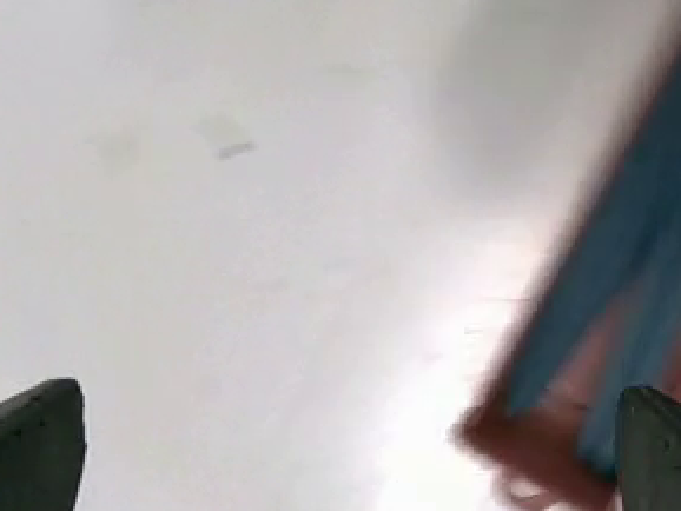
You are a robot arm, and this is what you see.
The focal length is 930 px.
Point x=660, y=276 closer than 40 centimeters to the lens? yes
How far apart, point to point, are point x=411, y=85 and point x=660, y=276? 8.8 centimeters
distance from camera to point x=472, y=420? 26.1 centimeters
Could you check which is nearer to the camera, point x=142, y=500 or point x=411, y=85? point x=411, y=85
Could you estimate how far point x=168, y=279 is from the camera? 31.3 centimeters
